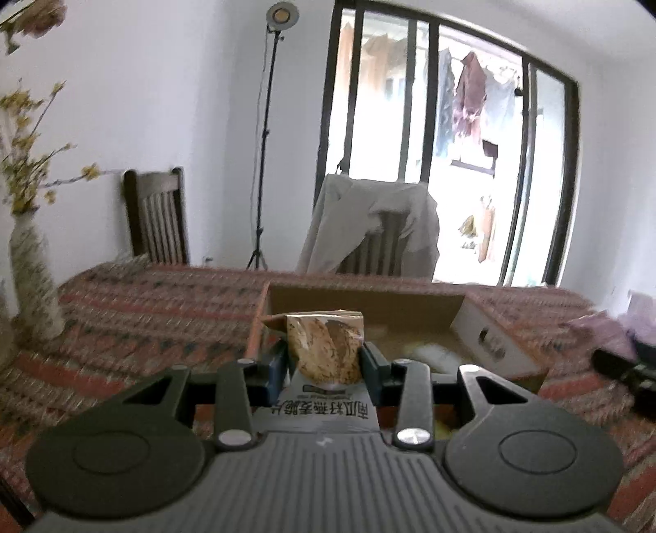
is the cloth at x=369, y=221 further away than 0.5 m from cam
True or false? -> True.
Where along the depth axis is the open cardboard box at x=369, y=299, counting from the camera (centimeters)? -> ~46.2 cm.
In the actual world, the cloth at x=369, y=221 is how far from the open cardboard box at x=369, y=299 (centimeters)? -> ~80.4 cm.
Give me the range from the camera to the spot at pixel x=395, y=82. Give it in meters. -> ~1.895 m.
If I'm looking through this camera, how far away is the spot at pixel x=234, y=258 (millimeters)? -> ~1941 mm.
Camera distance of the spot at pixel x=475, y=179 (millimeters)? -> ~3487 mm.
